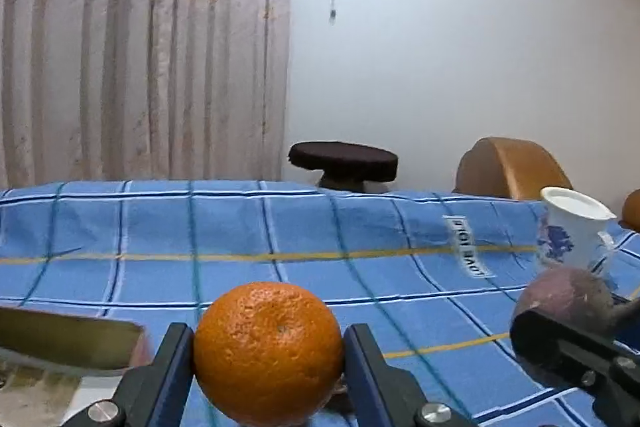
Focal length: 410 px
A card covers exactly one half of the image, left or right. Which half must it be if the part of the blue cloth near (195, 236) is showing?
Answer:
right
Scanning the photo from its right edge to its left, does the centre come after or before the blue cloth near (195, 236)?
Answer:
before
